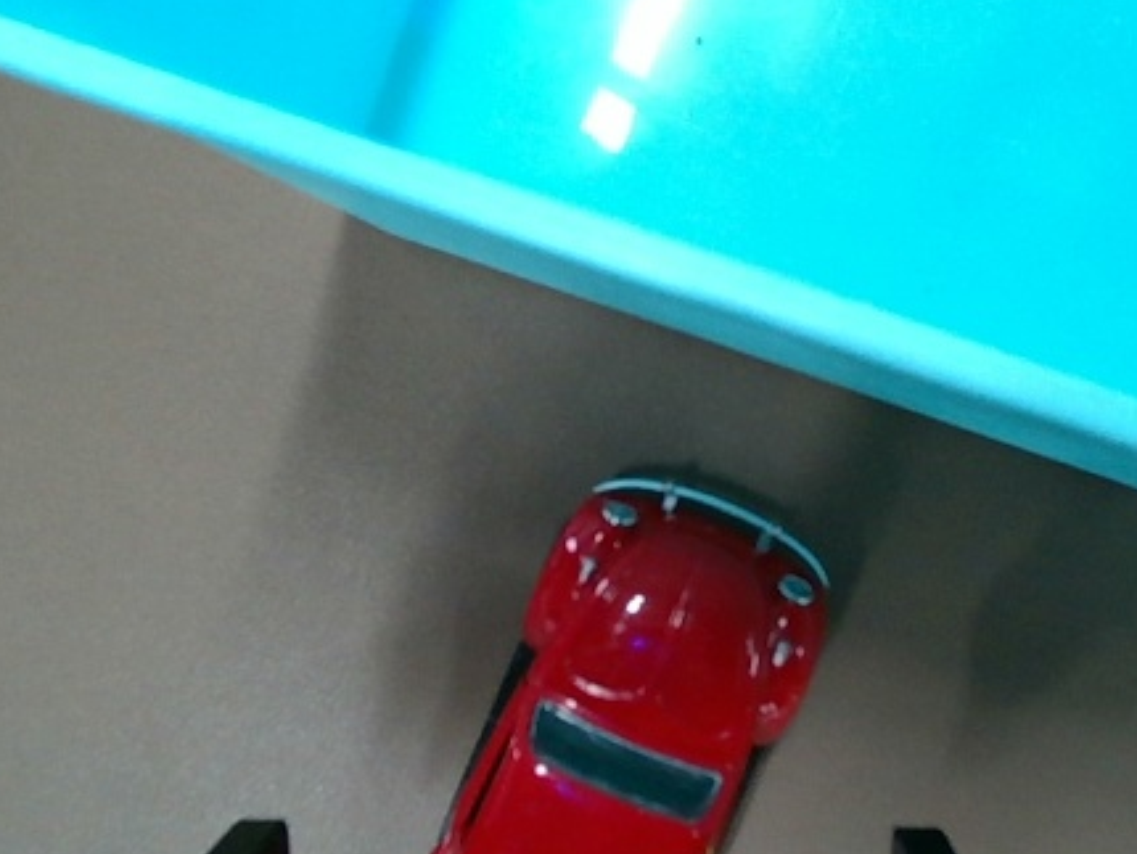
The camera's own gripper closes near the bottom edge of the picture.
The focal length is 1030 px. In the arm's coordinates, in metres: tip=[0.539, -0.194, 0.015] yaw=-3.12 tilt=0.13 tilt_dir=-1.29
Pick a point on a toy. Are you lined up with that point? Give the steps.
Toy: at (675, 620)
Spot straight below the gripper: (600, 849)
Gap right in the image ≈ 0.013 m
Gap up in the image ≈ 0.037 m
Image right, in the arm's axes = (cos(yaw), sin(yaw)) = (cos(-3.12), sin(-3.12)) = (-1.000, -0.022)
Image up, in the arm's axes = (-sin(yaw), cos(yaw)) = (0.022, -1.000)
Move = gap right · image right + gap up · image up = 0.013 · (-1.000, -0.022) + 0.037 · (0.022, -1.000) = (-0.012, -0.037) m
New position = tip + move = (0.539, -0.194) + (-0.012, -0.037) = (0.527, -0.231) m
Distance to move = √((-0.012)² + (-0.037)²) = 0.039 m
Lined up (within 0.02 m)? 0.039 ≥ 0.02, so no
